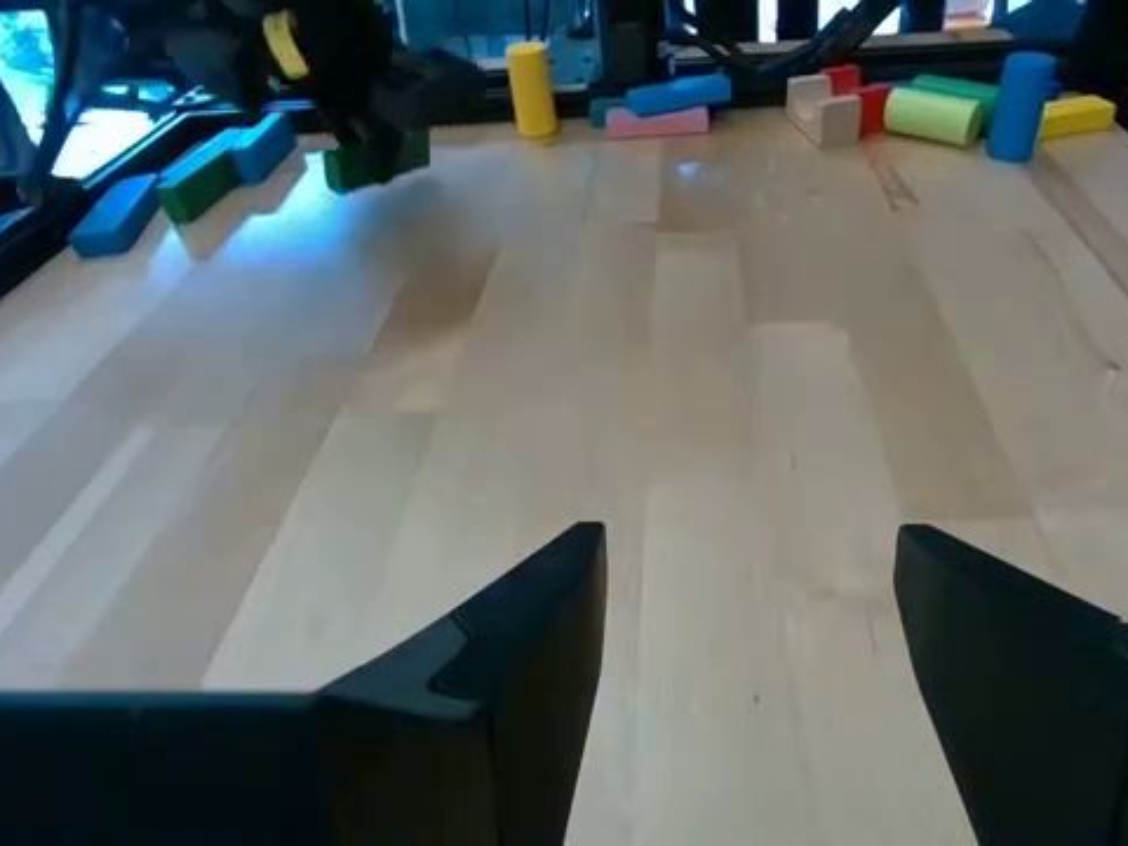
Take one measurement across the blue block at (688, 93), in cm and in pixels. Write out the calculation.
True size ~ 7.9 cm
Edge pixels: (626, 104), (730, 86)
Size in pixels = sqrt((730 - 626)**2 + (104 - 86)**2) = 106 px
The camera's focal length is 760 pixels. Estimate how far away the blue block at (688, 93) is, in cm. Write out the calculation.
Distance = focal length * true size / size in pixels = 760 * 7.9 / 106 = 56.6 cm
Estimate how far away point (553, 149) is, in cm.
54.5
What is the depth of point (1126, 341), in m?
0.34
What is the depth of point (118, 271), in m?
0.45
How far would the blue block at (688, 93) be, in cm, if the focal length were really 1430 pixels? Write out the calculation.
Distance = focal length * true size / size in pixels = 1430 * 7.9 / 106 = 106.6 cm
